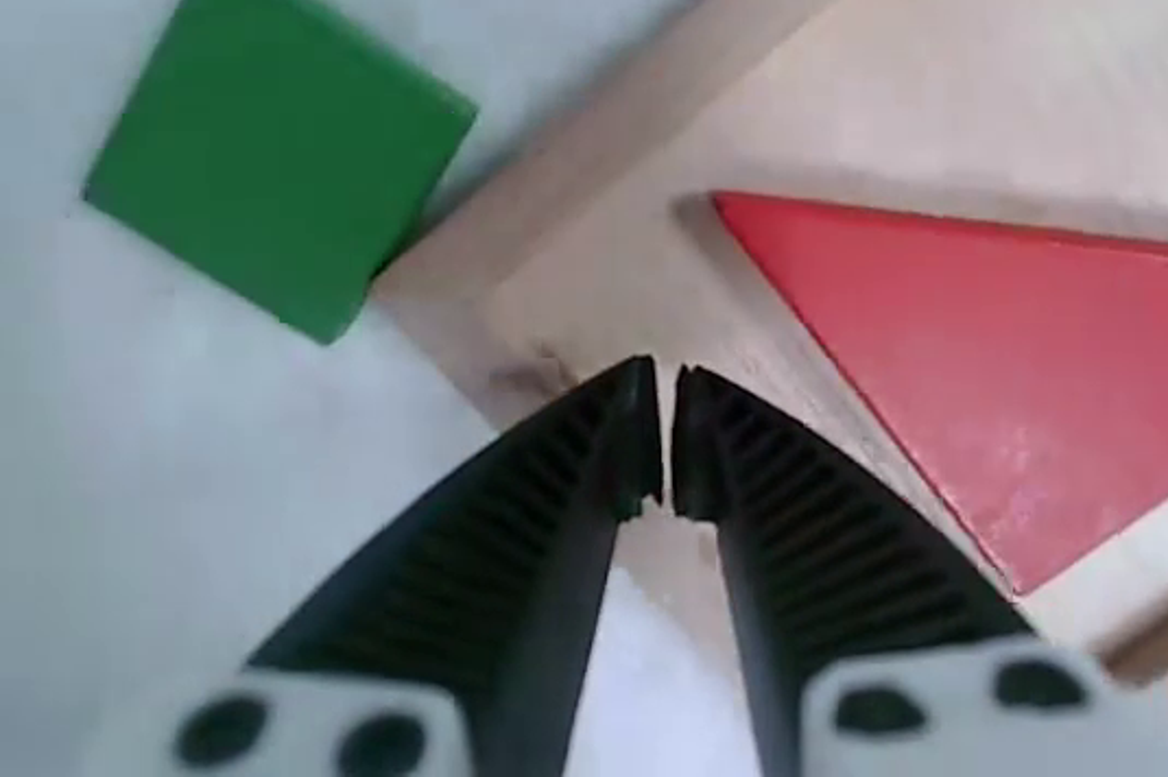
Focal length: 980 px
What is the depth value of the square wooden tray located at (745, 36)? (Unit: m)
0.124 m
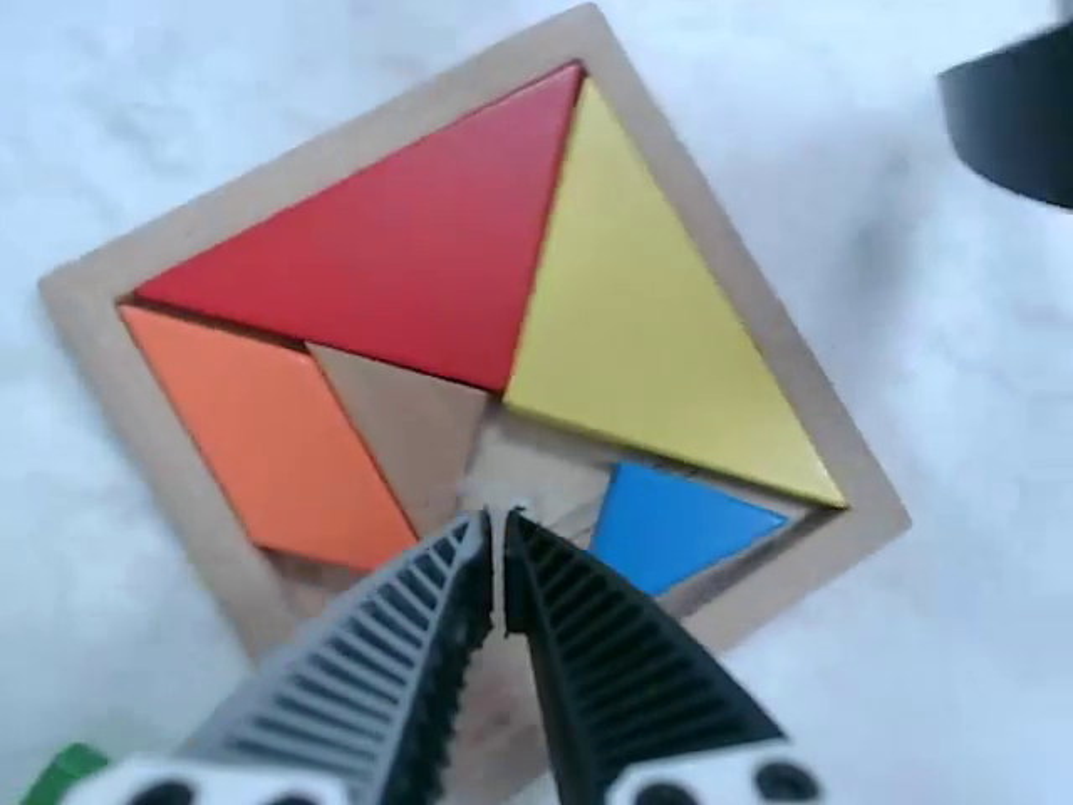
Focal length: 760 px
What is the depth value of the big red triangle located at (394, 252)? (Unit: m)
0.143 m
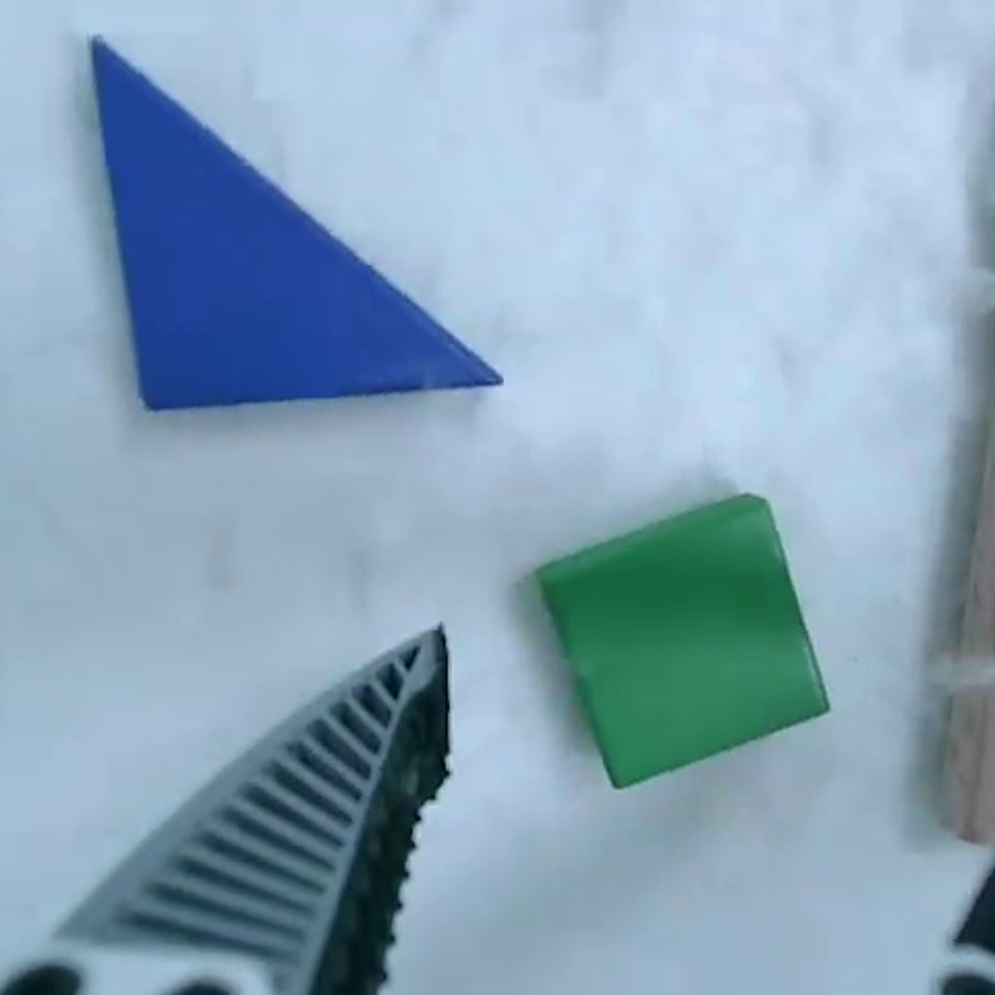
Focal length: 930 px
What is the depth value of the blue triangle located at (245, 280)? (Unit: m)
0.126 m
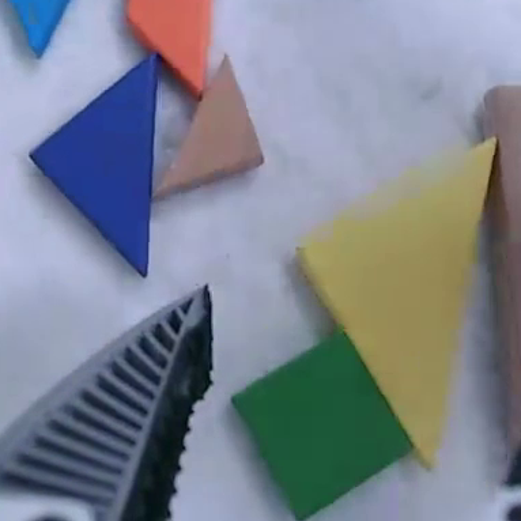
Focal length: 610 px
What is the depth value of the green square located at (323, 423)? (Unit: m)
0.164 m
